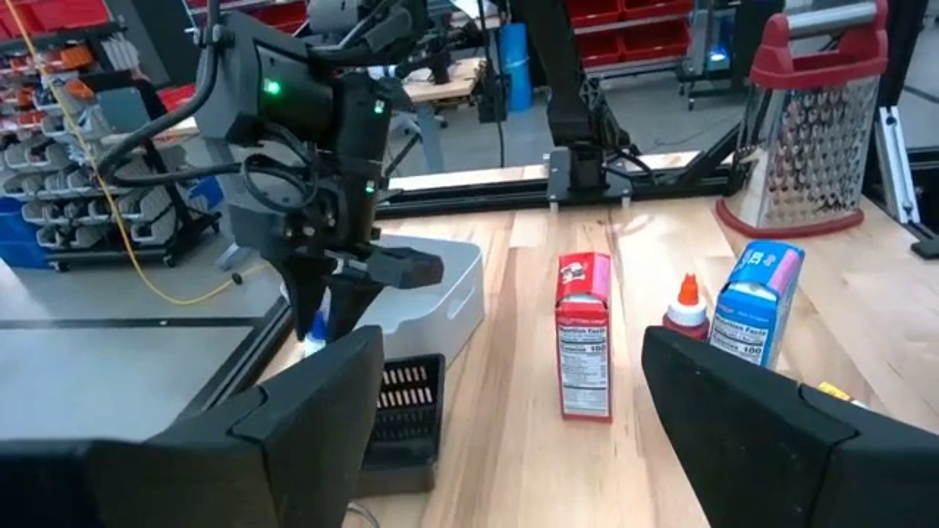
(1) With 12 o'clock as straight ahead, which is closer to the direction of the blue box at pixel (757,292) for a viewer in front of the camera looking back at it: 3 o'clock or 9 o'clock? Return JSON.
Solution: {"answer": "9 o'clock"}
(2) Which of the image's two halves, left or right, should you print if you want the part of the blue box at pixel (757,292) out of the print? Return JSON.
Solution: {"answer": "left"}
